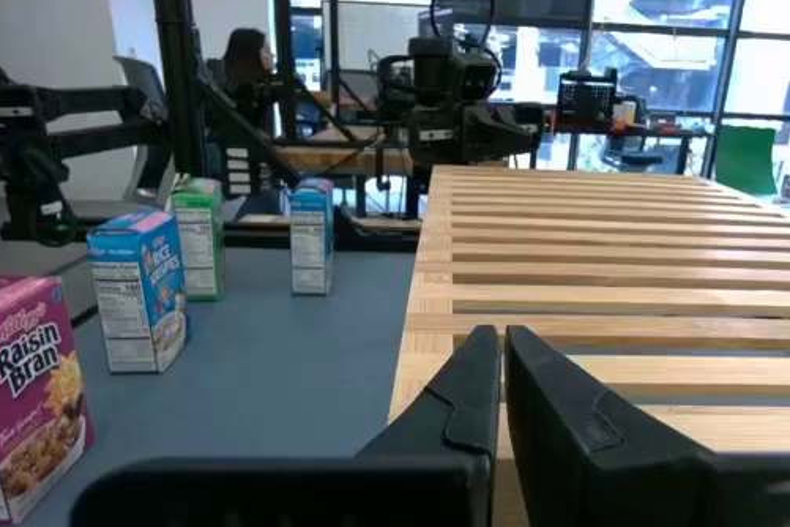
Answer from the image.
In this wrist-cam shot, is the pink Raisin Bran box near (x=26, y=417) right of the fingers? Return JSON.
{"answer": false}
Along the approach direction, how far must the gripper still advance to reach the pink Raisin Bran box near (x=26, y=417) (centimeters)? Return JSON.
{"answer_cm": 14.4}
